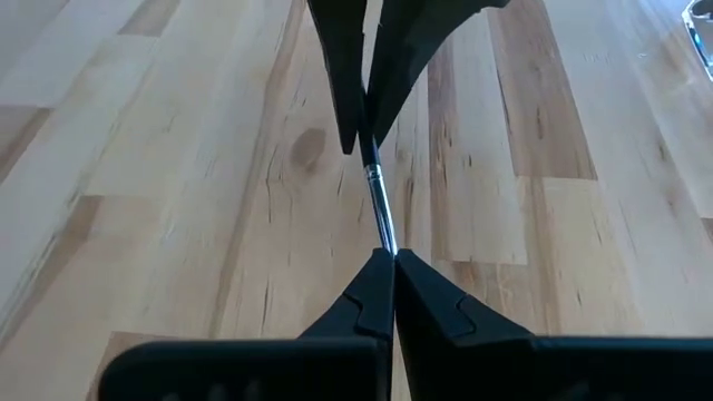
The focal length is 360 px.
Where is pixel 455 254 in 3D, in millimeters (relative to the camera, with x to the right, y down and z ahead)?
(42, 24, 165)

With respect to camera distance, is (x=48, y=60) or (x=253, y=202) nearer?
(x=253, y=202)

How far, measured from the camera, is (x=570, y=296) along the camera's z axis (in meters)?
0.155

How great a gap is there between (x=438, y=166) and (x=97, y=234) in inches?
6.70

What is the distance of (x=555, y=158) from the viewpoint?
0.634 feet

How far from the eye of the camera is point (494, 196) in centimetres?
18.1

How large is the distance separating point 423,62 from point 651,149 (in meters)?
0.151

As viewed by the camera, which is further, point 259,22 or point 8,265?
point 259,22

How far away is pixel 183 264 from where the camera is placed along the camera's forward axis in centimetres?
16.2

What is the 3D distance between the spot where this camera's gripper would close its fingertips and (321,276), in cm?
6.0

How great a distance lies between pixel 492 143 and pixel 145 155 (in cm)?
18.9

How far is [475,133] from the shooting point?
7.97 inches

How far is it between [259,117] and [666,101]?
243 millimetres

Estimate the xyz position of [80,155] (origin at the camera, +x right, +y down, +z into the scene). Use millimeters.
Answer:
(-153, -25, 193)

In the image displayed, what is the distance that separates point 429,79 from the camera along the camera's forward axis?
8.83 inches

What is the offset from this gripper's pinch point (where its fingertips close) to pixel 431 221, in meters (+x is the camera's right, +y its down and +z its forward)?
(0.022, -0.009, 0.064)

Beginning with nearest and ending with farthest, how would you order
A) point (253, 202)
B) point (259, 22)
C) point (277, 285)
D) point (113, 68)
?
point (277, 285), point (253, 202), point (113, 68), point (259, 22)

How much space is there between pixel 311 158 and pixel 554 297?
0.133 meters

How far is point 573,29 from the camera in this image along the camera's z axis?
0.252 metres

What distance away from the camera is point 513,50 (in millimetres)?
240

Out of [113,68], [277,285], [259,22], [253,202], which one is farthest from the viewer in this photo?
[259,22]

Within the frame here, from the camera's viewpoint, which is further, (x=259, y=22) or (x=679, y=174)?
(x=259, y=22)

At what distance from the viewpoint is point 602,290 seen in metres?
0.156

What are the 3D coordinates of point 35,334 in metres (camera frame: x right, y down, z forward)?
(-0.134, 0.055, 0.146)

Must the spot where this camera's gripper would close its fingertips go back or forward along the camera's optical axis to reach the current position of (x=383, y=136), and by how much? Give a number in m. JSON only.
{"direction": "forward", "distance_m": 0.043}

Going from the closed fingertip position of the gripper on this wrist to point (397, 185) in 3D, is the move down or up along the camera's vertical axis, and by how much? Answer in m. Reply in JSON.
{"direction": "up", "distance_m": 0.027}

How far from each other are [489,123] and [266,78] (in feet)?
0.451
